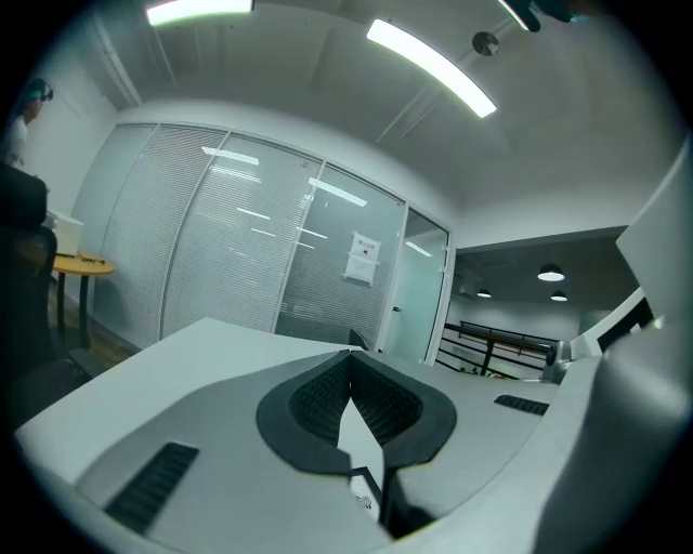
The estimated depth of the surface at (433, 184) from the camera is 2.25 metres.
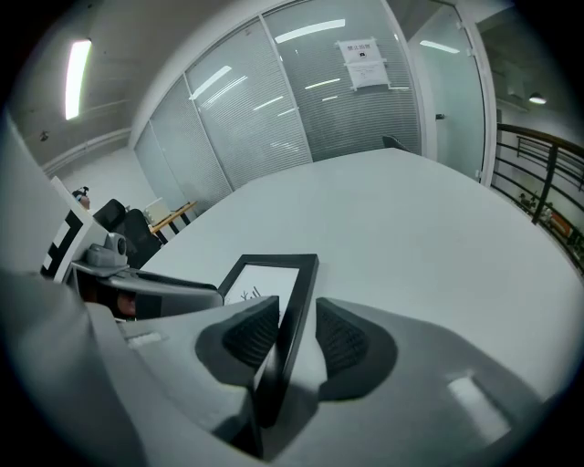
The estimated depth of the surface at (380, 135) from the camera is 1.00 metres.
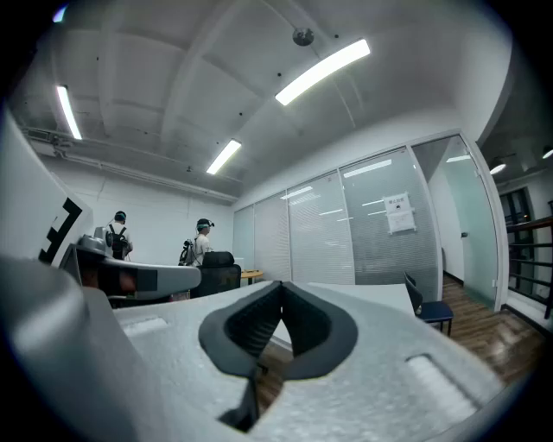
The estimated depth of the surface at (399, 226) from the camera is 1.32 metres.
